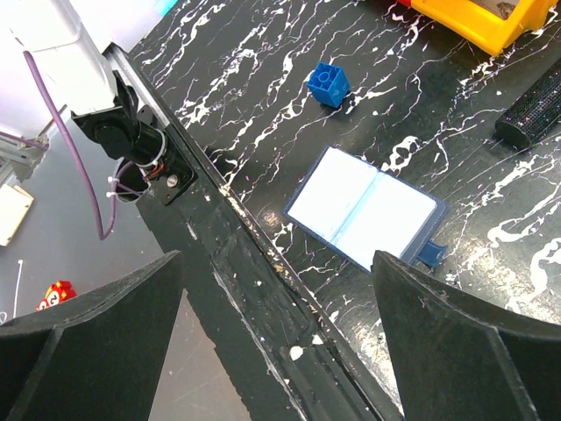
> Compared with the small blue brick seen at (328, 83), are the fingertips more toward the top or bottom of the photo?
bottom
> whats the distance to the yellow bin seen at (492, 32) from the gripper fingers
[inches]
13
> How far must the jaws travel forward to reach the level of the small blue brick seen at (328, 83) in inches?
12
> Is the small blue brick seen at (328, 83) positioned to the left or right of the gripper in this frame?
right
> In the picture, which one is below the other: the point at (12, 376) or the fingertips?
the point at (12, 376)
